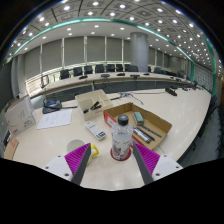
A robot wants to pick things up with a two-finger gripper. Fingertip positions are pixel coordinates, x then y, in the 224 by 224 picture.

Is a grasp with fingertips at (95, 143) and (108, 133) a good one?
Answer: No

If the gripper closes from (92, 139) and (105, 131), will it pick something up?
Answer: Yes

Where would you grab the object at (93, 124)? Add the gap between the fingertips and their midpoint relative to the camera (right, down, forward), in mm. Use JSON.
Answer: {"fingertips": [[87, 134], [101, 128]], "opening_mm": 87, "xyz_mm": [-93, 106, 449]}

